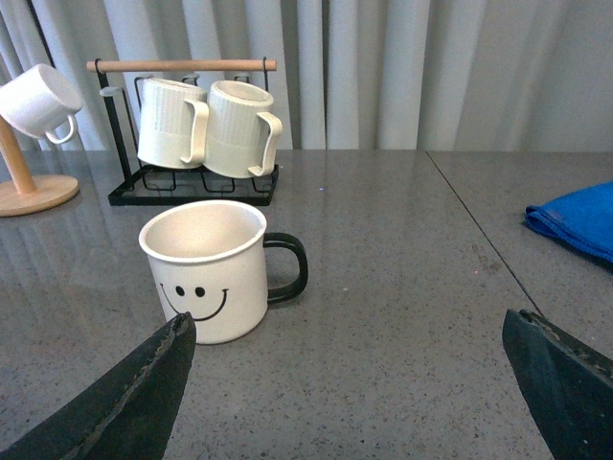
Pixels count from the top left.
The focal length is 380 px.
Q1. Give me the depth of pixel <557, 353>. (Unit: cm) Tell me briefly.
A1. The z-distance from the camera to pixel <557, 353> is 8.0 centimetres.

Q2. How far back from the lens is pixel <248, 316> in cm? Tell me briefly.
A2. Pixel <248, 316> has a depth from the camera of 30.3 centimetres.

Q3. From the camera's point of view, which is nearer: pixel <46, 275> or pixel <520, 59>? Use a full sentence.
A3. The nearer to the camera, of pixel <46, 275> and pixel <520, 59>, is pixel <46, 275>.

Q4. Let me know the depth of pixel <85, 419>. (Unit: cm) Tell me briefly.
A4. The photo places pixel <85, 419> at a depth of 6.4 centimetres.

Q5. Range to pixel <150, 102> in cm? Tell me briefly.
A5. The distance from the camera to pixel <150, 102> is 45.2 centimetres.

